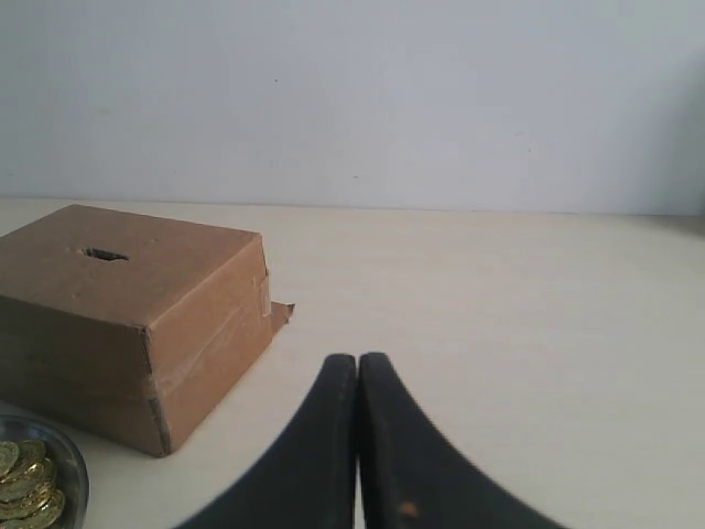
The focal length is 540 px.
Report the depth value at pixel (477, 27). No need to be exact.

Approx. 57 cm

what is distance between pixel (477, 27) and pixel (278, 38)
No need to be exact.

Approx. 22 cm

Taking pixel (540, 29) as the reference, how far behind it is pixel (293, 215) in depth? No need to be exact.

Approx. 13 cm

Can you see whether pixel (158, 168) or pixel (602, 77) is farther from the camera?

Pixel (158, 168)

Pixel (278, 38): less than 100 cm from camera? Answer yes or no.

Yes

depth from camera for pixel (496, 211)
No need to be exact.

Approx. 67 cm

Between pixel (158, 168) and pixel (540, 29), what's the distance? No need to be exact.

Approx. 49 cm

